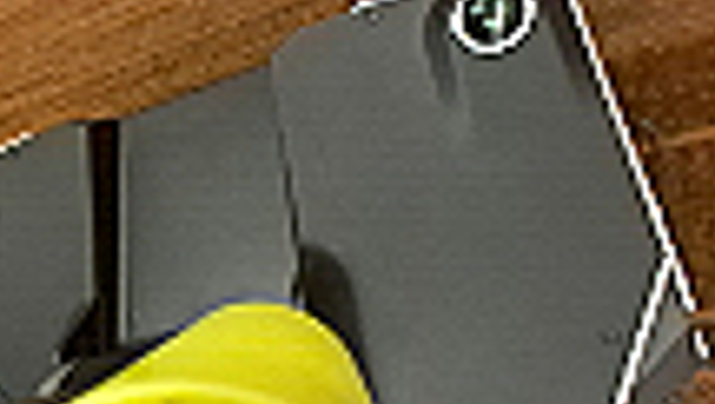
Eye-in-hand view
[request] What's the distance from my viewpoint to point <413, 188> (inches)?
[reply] 17.3 in
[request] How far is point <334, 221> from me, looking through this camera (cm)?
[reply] 44.7 cm
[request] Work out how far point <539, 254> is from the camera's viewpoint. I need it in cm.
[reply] 40.2 cm
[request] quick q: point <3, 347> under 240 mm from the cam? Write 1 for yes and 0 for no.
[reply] 0
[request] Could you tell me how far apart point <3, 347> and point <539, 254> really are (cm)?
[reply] 46.3 cm
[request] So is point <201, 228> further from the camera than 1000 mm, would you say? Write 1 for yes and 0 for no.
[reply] 0
